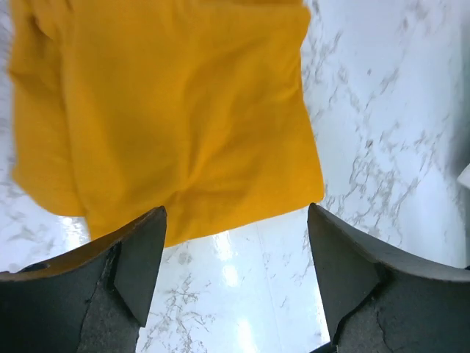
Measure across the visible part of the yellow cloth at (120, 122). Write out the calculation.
Actual size ≈ 22.7 cm
Edges: (15, 122), (308, 122)
Size in the image = 308 - 15 = 293 px
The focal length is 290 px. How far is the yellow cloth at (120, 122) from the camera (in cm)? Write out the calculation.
Distance = focal length · actual size / size in the image = 290 · 22.7 / 293 = 22.5 cm
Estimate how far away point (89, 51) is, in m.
0.182
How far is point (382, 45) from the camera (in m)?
0.332
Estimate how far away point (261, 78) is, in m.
0.251
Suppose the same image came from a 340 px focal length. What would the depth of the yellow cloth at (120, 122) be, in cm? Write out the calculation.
Distance = focal length · actual size / size in the image = 340 · 22.7 / 293 = 26.3 cm
